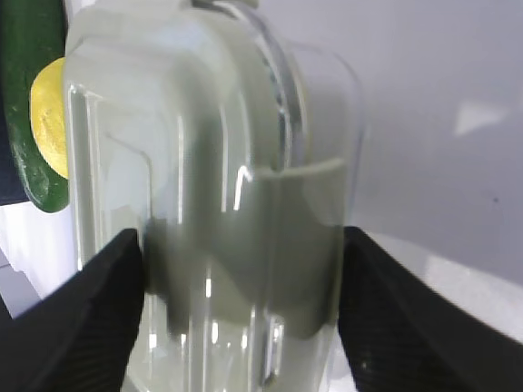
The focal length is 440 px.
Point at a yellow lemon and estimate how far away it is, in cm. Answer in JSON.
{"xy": [47, 120], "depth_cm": 23.1}
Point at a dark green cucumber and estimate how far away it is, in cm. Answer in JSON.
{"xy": [34, 14], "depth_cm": 28.3}
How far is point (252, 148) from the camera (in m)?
0.084
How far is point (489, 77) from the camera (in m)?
0.103
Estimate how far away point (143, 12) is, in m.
0.106
